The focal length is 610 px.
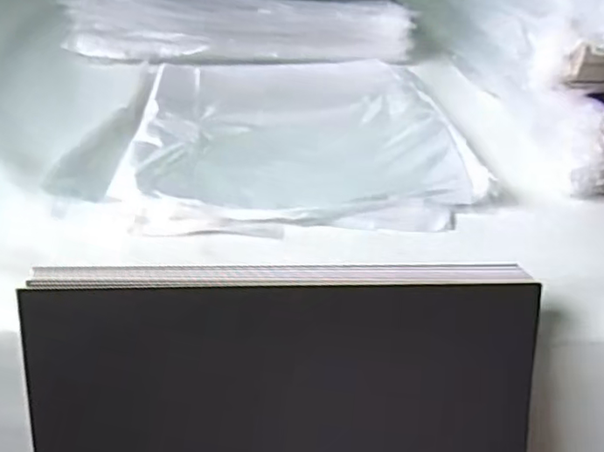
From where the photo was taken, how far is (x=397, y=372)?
1.870 feet

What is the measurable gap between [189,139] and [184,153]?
28 millimetres

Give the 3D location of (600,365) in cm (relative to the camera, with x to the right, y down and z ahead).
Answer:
(16.5, 7.7, 33.6)

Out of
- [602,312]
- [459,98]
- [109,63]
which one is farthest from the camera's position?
[109,63]

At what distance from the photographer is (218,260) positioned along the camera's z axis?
1.245 feet

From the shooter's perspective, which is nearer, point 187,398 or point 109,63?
point 187,398

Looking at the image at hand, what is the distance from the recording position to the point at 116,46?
68.3cm

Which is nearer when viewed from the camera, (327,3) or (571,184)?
(571,184)

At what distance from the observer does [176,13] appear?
2.238ft

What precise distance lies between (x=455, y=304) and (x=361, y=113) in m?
0.200

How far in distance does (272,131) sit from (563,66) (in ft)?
0.775

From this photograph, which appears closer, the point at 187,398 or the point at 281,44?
the point at 187,398

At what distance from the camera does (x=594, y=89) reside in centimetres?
46.8

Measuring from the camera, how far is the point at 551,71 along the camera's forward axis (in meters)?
0.471

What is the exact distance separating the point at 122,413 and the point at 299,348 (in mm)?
167

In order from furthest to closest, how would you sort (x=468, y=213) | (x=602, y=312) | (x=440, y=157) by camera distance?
1. (x=440, y=157)
2. (x=468, y=213)
3. (x=602, y=312)

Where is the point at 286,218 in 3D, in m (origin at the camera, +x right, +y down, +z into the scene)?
(-0.011, -0.005, 0.416)

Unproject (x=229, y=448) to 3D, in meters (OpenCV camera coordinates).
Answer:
(-0.062, 0.191, 0.522)

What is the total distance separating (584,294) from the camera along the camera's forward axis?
1.187 feet

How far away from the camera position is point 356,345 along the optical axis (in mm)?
572

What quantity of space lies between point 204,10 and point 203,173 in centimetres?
31.9

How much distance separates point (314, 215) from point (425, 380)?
0.238 metres

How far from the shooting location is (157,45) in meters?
0.689
